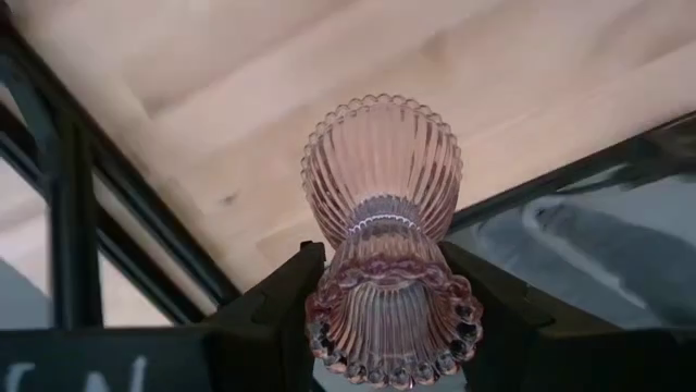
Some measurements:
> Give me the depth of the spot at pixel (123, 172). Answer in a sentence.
The camera is 0.298m from the spot at pixel (123, 172).
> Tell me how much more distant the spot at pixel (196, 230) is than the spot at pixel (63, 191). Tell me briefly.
0.093m farther.
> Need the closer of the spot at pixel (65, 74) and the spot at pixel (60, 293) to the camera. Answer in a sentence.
The spot at pixel (60, 293) is the nearer one.
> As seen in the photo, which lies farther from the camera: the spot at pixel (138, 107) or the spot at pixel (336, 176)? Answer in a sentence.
My answer is the spot at pixel (138, 107).
